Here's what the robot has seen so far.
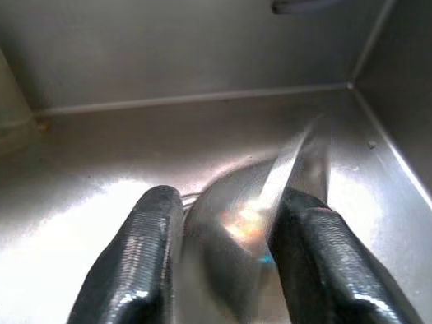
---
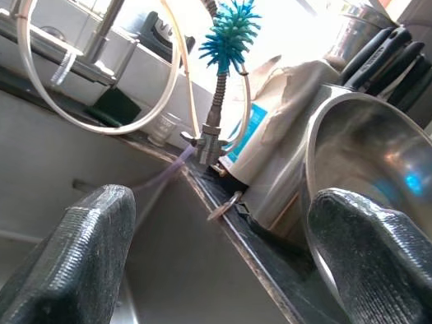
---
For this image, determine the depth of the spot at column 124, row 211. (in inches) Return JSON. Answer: {"value_in": 3.6}
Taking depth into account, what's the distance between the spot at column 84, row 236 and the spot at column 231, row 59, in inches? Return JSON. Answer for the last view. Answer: {"value_in": 13.9}
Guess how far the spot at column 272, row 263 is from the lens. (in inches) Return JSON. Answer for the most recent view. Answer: {"value_in": 16.1}
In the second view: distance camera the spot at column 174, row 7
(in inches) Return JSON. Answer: {"value_in": 18.5}
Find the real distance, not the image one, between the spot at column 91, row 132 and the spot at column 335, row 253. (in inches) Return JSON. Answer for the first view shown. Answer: {"value_in": 15.8}
